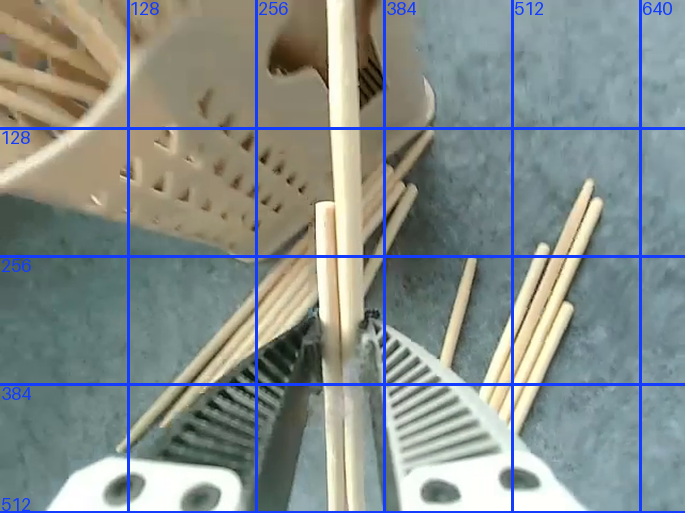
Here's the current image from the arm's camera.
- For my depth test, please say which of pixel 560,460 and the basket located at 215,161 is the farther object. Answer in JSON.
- {"value": "pixel 560,460"}
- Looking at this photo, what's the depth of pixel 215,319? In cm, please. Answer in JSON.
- {"value_cm": 28.1}
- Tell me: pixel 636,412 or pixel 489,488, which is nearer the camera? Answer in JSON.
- {"value": "pixel 489,488"}
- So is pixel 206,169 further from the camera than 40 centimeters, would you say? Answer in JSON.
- {"value": false}
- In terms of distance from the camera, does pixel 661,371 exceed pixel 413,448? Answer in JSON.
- {"value": true}
